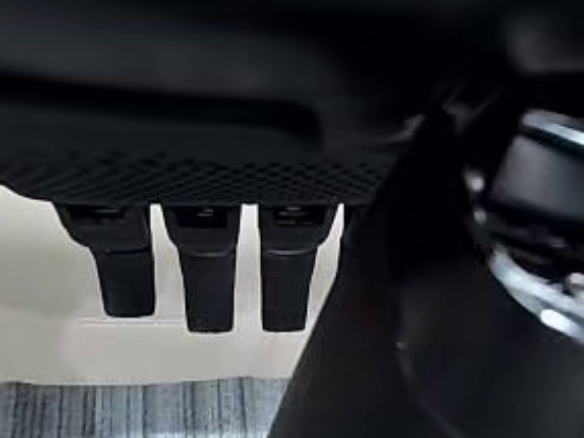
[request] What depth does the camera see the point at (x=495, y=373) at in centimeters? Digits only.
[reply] 6.6
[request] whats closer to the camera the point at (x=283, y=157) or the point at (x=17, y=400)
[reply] point at (x=283, y=157)
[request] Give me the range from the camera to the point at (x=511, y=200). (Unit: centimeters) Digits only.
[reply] 6.1
